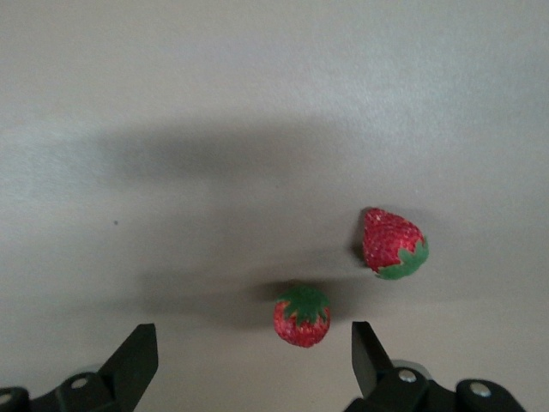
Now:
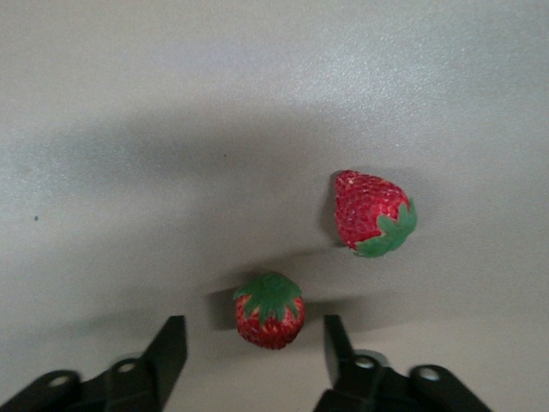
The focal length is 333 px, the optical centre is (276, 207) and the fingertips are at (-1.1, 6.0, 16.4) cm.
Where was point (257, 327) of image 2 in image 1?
[293, 328]
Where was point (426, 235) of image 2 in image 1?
[434, 265]
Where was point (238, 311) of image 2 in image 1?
[277, 313]
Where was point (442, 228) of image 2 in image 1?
[447, 260]
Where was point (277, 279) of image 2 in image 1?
[311, 289]
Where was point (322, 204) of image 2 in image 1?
[352, 232]
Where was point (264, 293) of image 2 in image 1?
[301, 301]
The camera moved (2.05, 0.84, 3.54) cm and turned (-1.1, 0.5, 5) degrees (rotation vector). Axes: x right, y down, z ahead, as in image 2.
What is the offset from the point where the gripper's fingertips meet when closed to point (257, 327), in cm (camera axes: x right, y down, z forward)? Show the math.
Match in image 1: (293, 328)
Lens distortion: small
Corrected for the turn = (293, 328) rotated by (1.1, -0.5, -5) degrees = (300, 319)
Shift in x = 300 − 257 = 43 px
Pixels from centre = 300 − 276 = 24 px
Depth = (focal length × move right − pixels from centre × move ahead) / shift = (333 × 2.05 − 24 × 3.54) / 43 = (682.65 − 84.96) / 43 = 597.69 / 43 = 13.9 cm
Right of the camera = (x − centre x) × depth / focal length = (257 − 276) × 13.9 / 333 = -0.8 cm
Down from the camera = (y − centre y) × depth / focal length = (327 − 207) × 13.9 / 333 = 5.0 cm
Offset = (right, down, depth) − fingertips = (-0.8, 5.0, 13.9) − (-1.1, 6.0, 16.4) = (0.3, -1.0, -2.5) cm
If I closed now, would that point be between the fingertips? maybe
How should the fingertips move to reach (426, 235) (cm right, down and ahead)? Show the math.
Match in image 1: (434, 265)
Lens distortion: small
Corrected for the turn = (434, 265) rotated by (1.1, -0.5, -5) degrees = (434, 244)
Shift in y = 244 − 235 = 9 px, too small to triangulate
Depth ≈ 15.2 cm
Right of the camera = (x − centre x) × depth / focal length = (426 − 276) × 15.2 / 333 = 6.8 cm
Down from the camera = (y − centre y) × depth / focal length = (235 − 207) × 15.2 / 333 = 1.3 cm
Offset = (right, down, depth) − fingertips = (6.8, 1.3, 15.2) − (-1.1, 6.0, 16.4) = (7.9, -4.7, -1.2) cm
If I closed now, would that point be between the fingertips? no
